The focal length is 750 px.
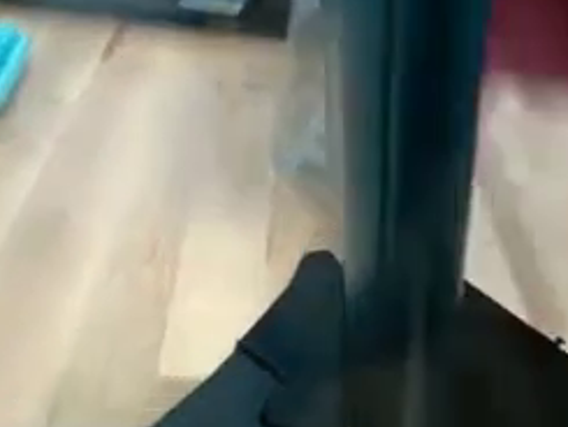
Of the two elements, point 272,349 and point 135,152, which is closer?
point 272,349

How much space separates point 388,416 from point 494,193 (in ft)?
1.339

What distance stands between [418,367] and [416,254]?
0.014 meters

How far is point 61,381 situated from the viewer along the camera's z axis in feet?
1.034

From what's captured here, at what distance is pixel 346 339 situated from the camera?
85 mm

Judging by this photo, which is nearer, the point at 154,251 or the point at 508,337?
the point at 508,337

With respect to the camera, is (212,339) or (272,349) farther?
(212,339)

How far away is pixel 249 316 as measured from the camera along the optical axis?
1.181 ft

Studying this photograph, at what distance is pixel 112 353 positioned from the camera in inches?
13.04

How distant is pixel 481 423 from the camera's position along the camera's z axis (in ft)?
0.232

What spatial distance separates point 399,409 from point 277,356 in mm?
19

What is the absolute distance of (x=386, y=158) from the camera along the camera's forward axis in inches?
2.86

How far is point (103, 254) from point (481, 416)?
330mm

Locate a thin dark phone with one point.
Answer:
[404,89]

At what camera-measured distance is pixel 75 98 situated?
19.92 inches

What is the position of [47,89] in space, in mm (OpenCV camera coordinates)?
(-160, -84, 509)

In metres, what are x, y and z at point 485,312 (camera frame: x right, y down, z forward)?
(0.023, 0.011, 0.084)

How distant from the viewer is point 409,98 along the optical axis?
2.69 inches
